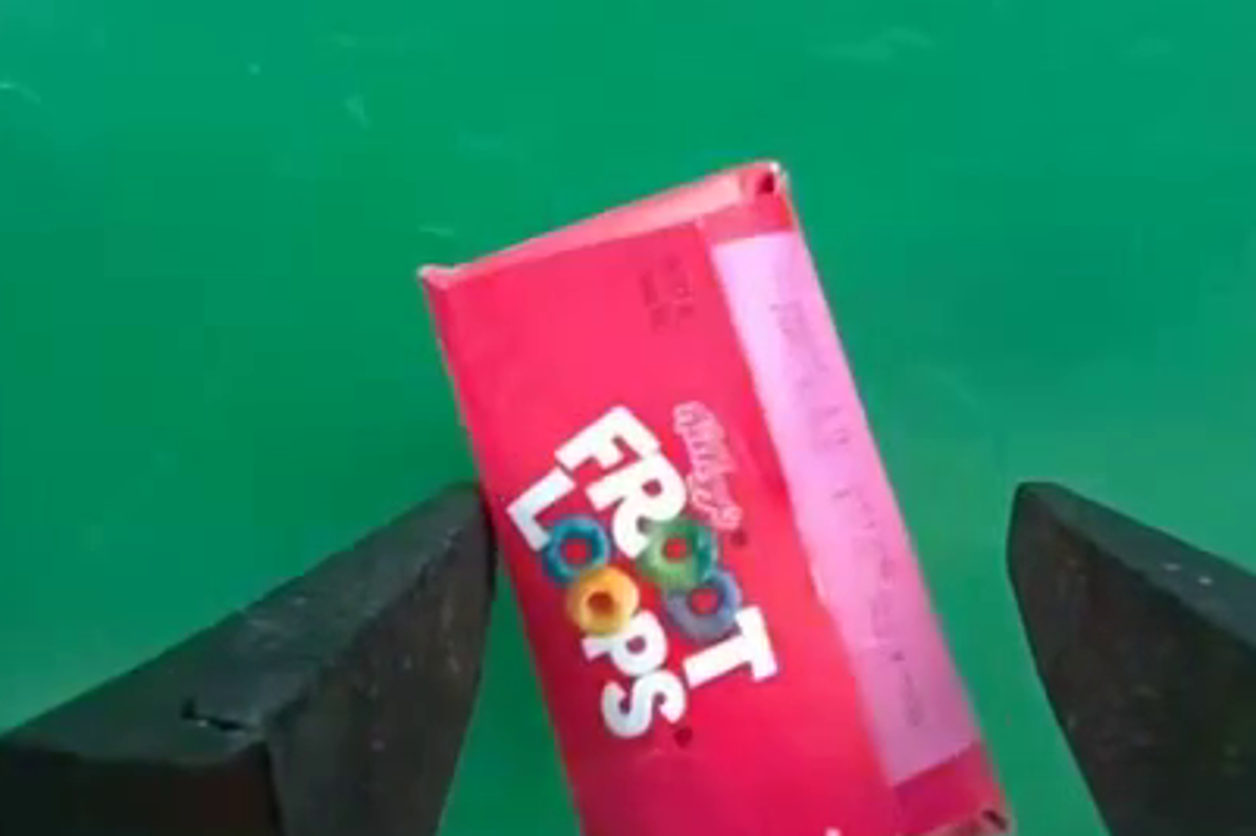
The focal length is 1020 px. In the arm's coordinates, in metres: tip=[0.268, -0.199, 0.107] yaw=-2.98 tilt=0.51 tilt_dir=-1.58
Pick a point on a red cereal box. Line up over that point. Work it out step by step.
Red cereal box: at (703, 593)
Spot straight below the gripper: (757, 524)
Gap right in the picture ~ -0.007 m
Gap up in the picture ~ -0.006 m
Picture right, in the arm's axes = (cos(yaw), sin(yaw)) = (cos(-2.98), sin(-2.98)) = (-0.987, -0.161)
Picture up, in the arm's axes = (-sin(yaw), cos(yaw)) = (0.161, -0.987)
Move = gap right * picture right + gap up * picture up = -0.007 * (-0.987, -0.161) + (-0.006) * (0.161, -0.987) = (0.006, 0.007) m
New position = tip + move = (0.268, -0.199) + (0.006, 0.007) = (0.274, -0.192) m
Distance to move = sqrt(0.006**2 + 0.007**2) = 0.009 m
Lined up before the move (within 0.02 m)? 0.009 < 0.02, so yes
